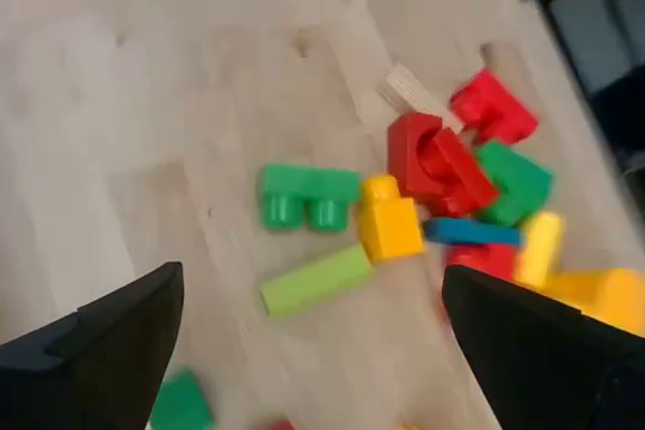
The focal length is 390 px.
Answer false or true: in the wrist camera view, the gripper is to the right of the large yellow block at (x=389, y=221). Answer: false
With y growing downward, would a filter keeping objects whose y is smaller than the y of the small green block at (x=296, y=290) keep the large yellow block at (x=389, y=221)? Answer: yes
